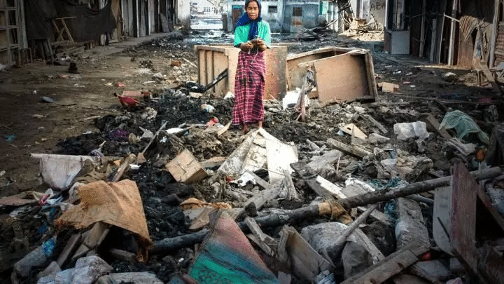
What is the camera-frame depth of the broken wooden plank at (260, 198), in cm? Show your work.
Edges: (244, 208), (278, 186)
True size across the line of sight ≈ 38.2 cm
Size in the image = √((278 − 244)² + (208 − 186)²) = 40 px
Focal length ≈ 490 px
Depth = focal length × true size / size in the image = 490 × 38.2 / 40 = 467.9 cm
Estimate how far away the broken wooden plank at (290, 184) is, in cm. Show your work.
Edges: (283, 170), (294, 200)
True size across the line of sight ≈ 31.0 cm
Size in the image = √((294 − 283)² + (200 − 170)²) = 32 px
Depth = focal length × true size / size in the image = 490 × 31.0 / 32 = 474.7 cm
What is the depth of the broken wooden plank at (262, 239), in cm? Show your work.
Edges: (244, 221), (275, 252)
True size across the line of sight ≈ 30.9 cm
Size in the image = √((275 − 244)² + (252 − 221)²) = 44 px
Depth = focal length × true size / size in the image = 490 × 30.9 / 44 = 344.1 cm
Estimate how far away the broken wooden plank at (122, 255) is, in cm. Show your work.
Edges: (108, 251), (136, 259)
True size across the line of sight ≈ 19.4 cm
Size in the image = √((136 − 108)² + (259 − 251)²) = 29 px
Depth = focal length × true size / size in the image = 490 × 19.4 / 29 = 327.8 cm
